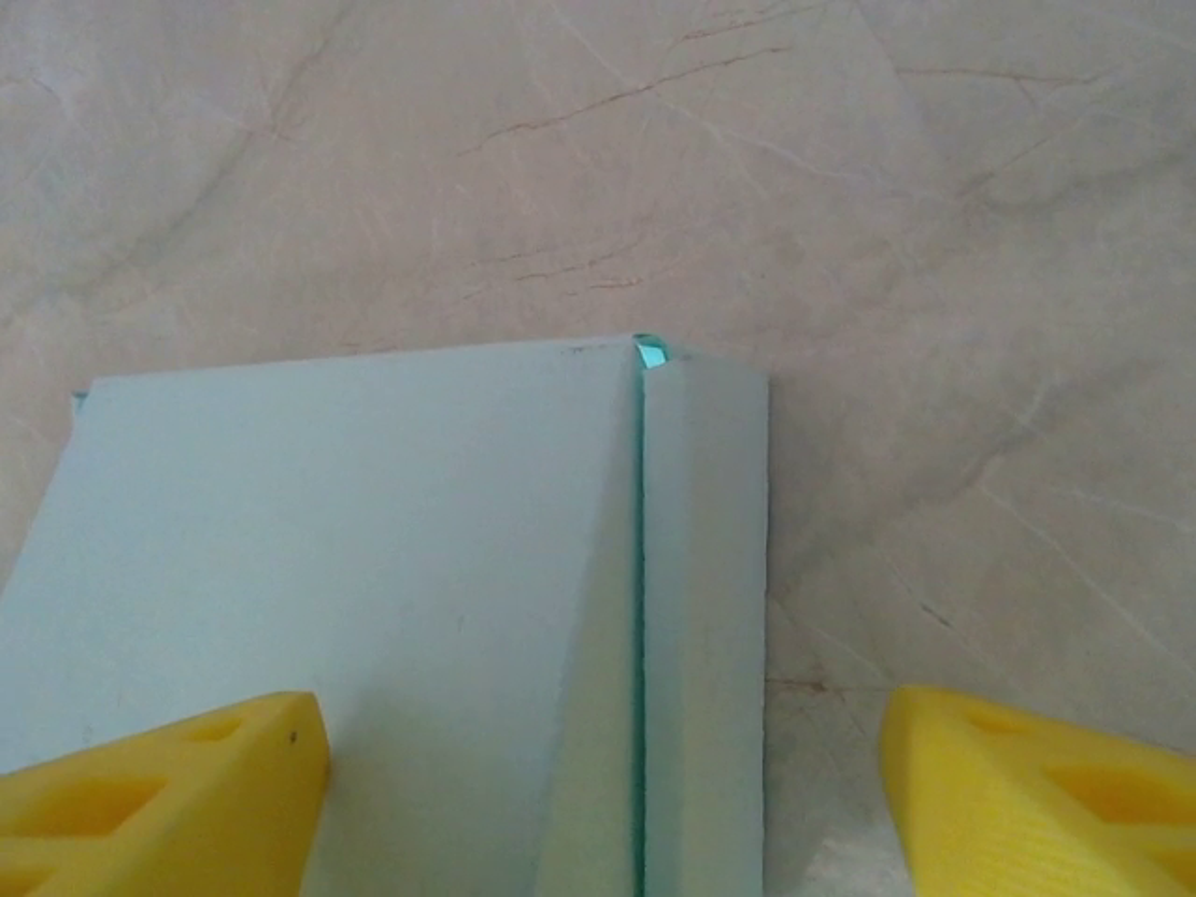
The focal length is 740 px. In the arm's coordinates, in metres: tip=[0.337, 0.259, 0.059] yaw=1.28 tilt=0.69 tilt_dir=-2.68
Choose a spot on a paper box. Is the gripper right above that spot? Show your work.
Paper box: at (374, 617)
Going straight down, the gripper lands at: (601, 727)
Offset right in the picture ≈ -0.032 m
Offset up in the picture ≈ 0.012 m
Picture right, in the arm's axes = (cos(yaw), sin(yaw)) = (cos(1.28), sin(1.28)) = (0.287, 0.958)
Picture up, in the arm's axes = (-sin(yaw), cos(yaw)) = (-0.958, 0.287)
Move = offset right * picture right + offset up * picture up = -0.032 * (0.287, 0.958) + 0.012 * (-0.958, 0.287) = (-0.021, -0.027) m
Goal = tip + move = (0.337, 0.259) + (-0.021, -0.027) = (0.316, 0.232) m
Length of the move = sqrt((-0.021)^2 + (-0.027)^2) = 0.034 m
Lined up (within 0.02 m)? 0.034 >= 0.02, so no
